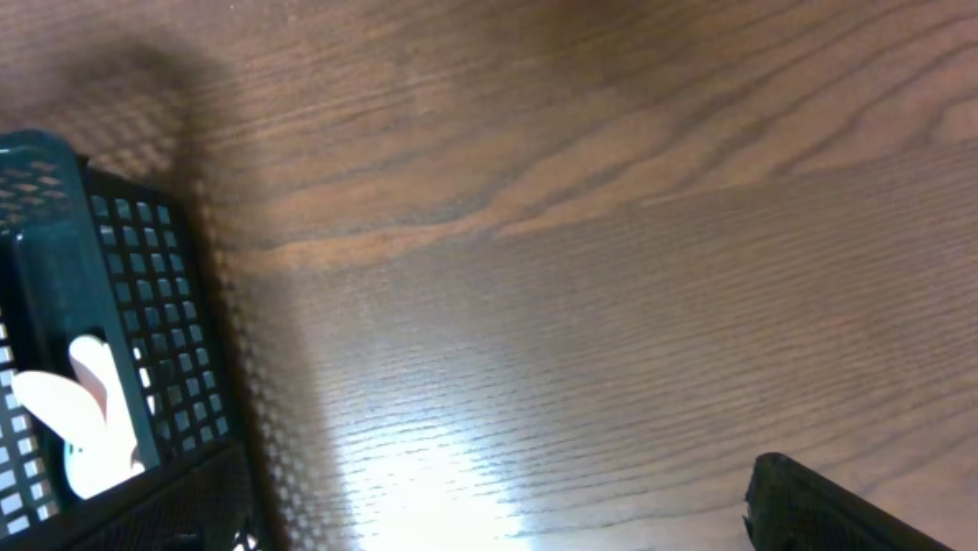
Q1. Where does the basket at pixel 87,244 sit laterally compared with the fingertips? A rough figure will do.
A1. Left by 16 centimetres

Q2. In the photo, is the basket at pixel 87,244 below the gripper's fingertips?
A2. No

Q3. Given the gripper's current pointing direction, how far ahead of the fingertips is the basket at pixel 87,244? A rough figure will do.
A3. 12 centimetres

